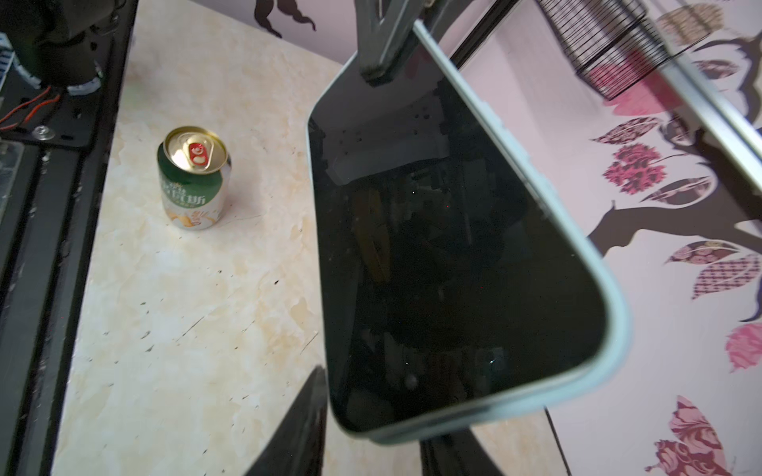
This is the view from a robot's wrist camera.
Check the length of the green drink can at (191, 156). Roughly is fine. Say it as you would aloud. one hundred fifteen millimetres
Which of the phone at (477, 314) and the green drink can at (191, 156) is at the greater distance from the camera? the green drink can
